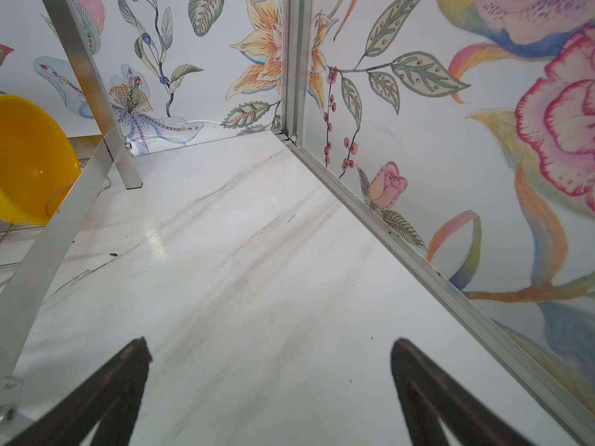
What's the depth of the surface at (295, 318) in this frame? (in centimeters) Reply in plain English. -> Estimated at 21.0 cm.
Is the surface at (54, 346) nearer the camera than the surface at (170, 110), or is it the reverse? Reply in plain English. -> The surface at (54, 346), it seems.
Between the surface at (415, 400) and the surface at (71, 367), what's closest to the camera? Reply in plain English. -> The nearer one is the surface at (415, 400).
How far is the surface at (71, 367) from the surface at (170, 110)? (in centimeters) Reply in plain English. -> About 38.5 cm, straight-line.
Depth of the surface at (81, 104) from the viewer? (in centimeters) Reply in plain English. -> The surface at (81, 104) sits about 34.6 cm away.
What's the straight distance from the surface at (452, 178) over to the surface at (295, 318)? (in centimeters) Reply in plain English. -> approx 20.7 cm
